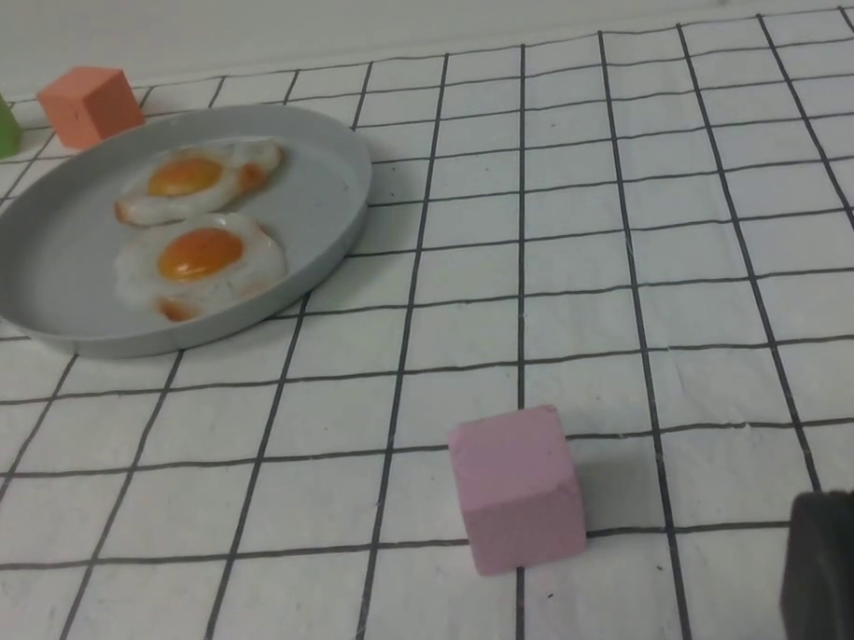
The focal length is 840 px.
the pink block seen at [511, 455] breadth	3.4 centimeters
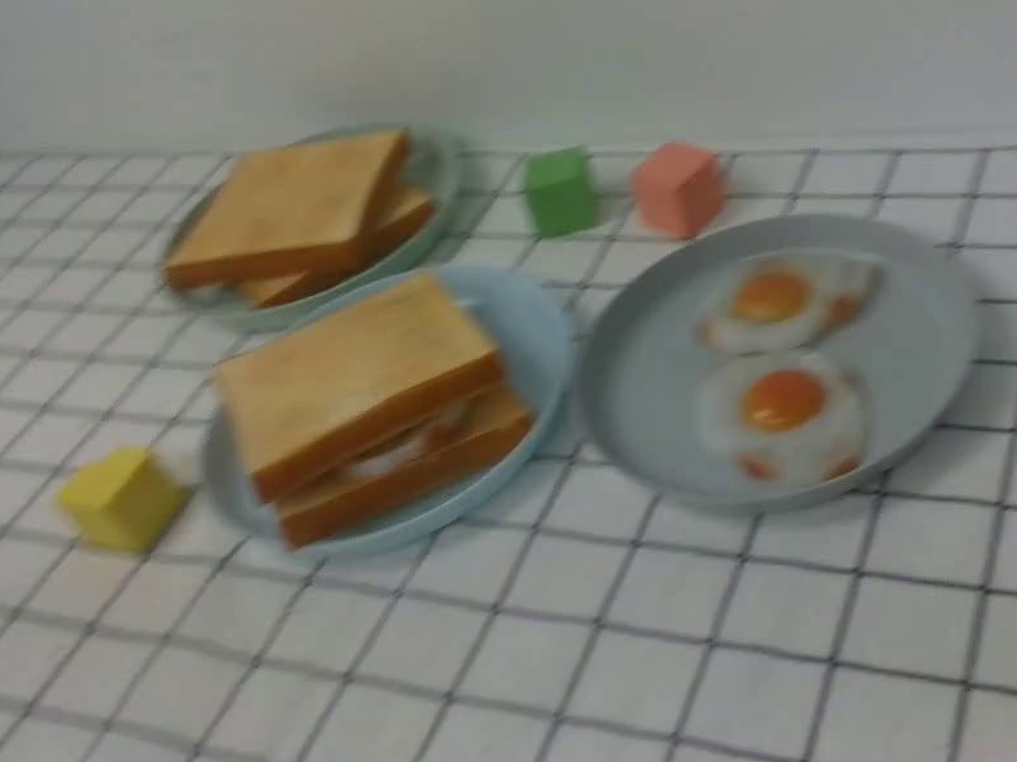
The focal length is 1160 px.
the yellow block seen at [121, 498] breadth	4.9 centimeters
